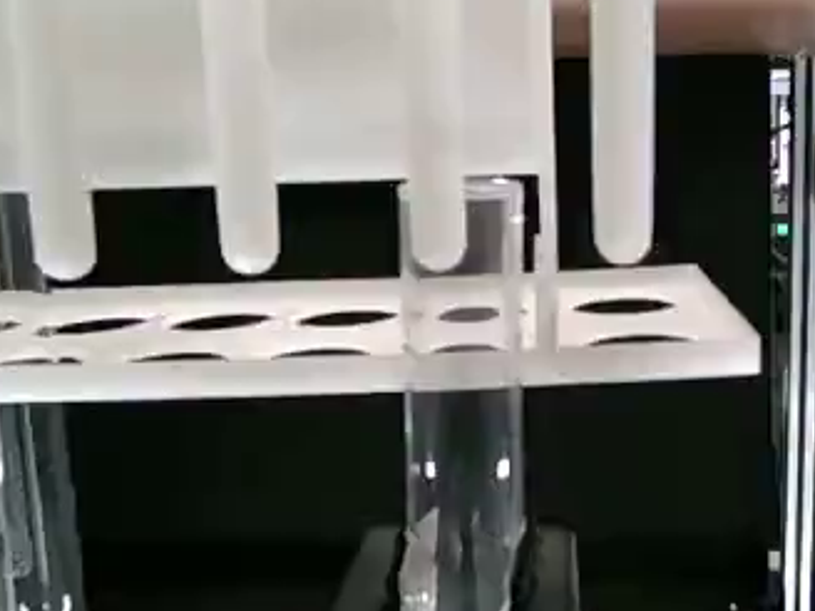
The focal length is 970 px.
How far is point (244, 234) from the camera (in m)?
0.14
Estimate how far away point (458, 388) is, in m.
0.14
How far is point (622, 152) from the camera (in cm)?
14.1
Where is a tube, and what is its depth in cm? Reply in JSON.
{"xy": [460, 401], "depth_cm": 14.1}
